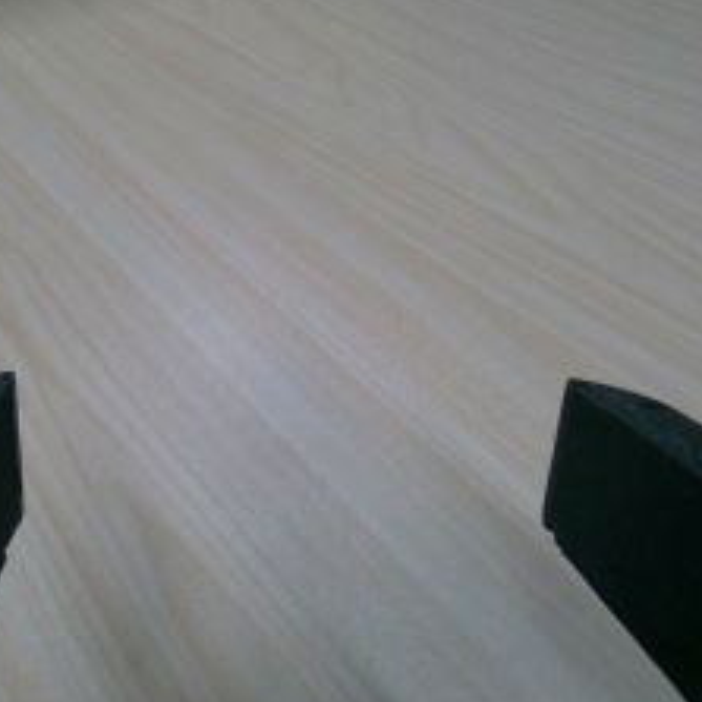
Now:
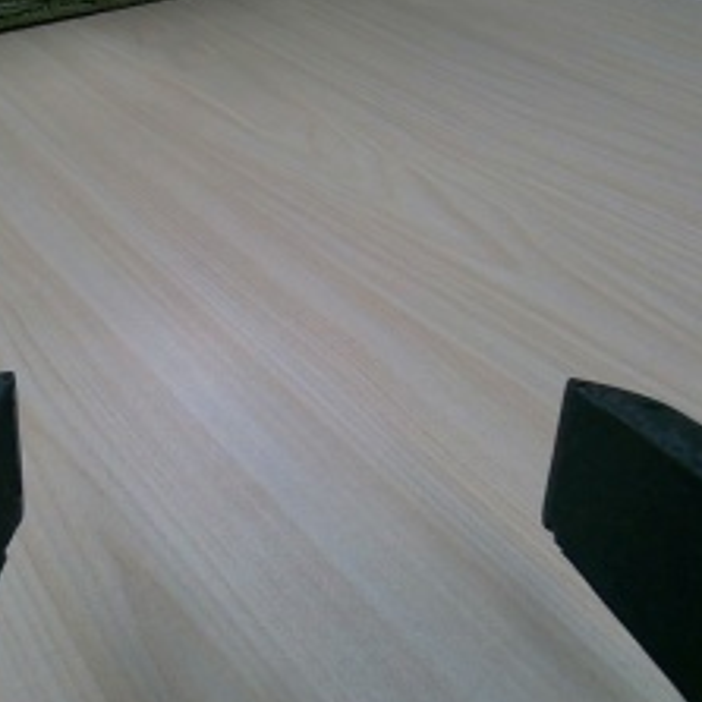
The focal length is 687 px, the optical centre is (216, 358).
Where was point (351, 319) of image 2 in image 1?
[381, 270]
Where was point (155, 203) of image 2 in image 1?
[177, 150]
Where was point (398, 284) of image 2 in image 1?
[431, 235]
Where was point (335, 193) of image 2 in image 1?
[365, 141]
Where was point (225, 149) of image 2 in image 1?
[249, 95]
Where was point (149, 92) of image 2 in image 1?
[171, 37]
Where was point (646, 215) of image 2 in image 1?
[698, 164]
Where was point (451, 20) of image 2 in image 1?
out of view
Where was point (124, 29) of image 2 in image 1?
out of view
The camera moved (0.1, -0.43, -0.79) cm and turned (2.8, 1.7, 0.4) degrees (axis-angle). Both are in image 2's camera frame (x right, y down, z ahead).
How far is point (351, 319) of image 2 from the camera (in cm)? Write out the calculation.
In image 1: (381, 270)
Lens distortion: small
With the camera's turn undone = (381, 270) rotated by (-2.8, -1.7, -0.4) degrees = (358, 303)
Shift in y = 303 − 319 = -16 px
Pixels from centre = 303 − 358 = -55 px
Depth = (focal length × move down − pixels from centre × move ahead) ÷ shift = (687 × (-0.43) − (-55) × (-0.79)) ÷ (-16) = (-295.41 − 43.45) ÷ (-16) = -338.86 ÷ (-16) = 21.2 cm
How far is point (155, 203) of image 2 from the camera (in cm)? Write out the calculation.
In image 1: (177, 150)
Lens distortion: small
With the camera's turn undone = (177, 150) rotated by (-2.8, -1.7, -0.4) degrees = (156, 186)
Shift in y = 186 − 203 = -17 px
Pixels from centre = 186 − 358 = -172 px
Depth = (focal length × move down − pixels from centre × move ahead) ÷ shift = (687 × (-0.43) − (-172) × (-0.79)) ÷ (-17) = (-295.41 − 135.88) ÷ (-17) = -431.29 ÷ (-17) = 25.4 cm
